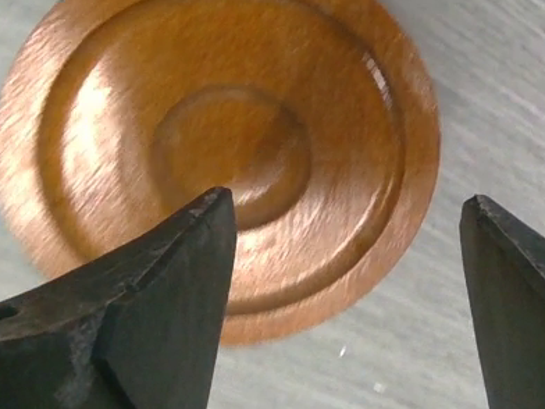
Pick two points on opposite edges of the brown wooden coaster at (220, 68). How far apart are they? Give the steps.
True size ≈ 10.8 cm
Edge pixels: (19, 54), (425, 210)
Size in pixels = √((425 - 19)² + (210 - 54)²) = 435 px
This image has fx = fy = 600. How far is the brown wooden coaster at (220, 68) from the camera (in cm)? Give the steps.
Distance from the camera = focal length × true size / size in pixels = 600 × 10.8 / 435 = 14.9 cm
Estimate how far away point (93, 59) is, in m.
0.137
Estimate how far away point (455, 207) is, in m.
0.184
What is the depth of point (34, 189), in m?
0.143
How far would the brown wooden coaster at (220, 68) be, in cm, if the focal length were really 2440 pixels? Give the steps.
Distance from the camera = focal length × true size / size in pixels = 2440 × 10.8 / 435 = 60.6 cm
